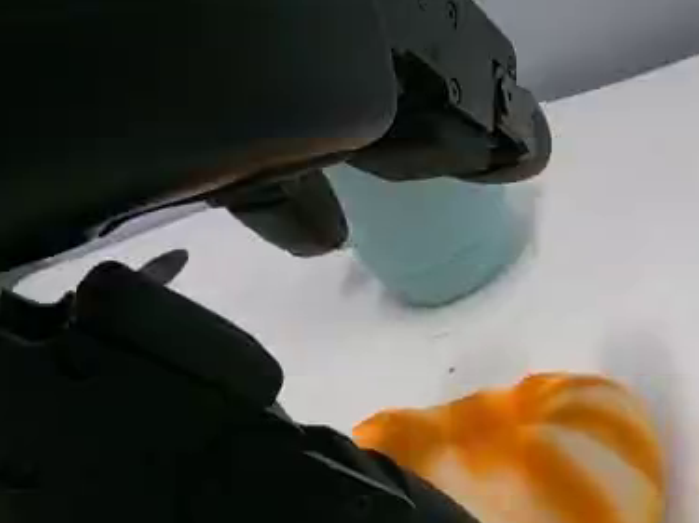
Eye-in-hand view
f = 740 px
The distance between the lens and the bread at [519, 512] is 17.0 centimeters.
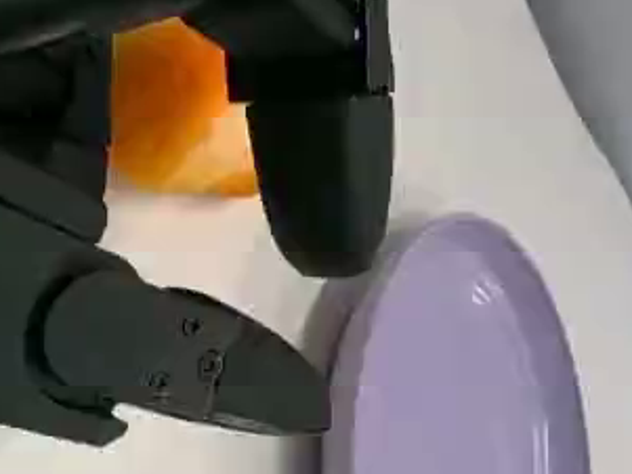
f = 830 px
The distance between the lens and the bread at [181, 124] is 19.6 centimeters.
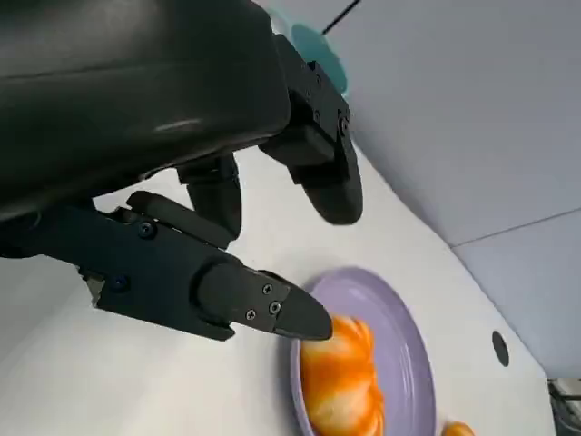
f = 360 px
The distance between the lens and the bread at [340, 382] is 26.0 centimeters.
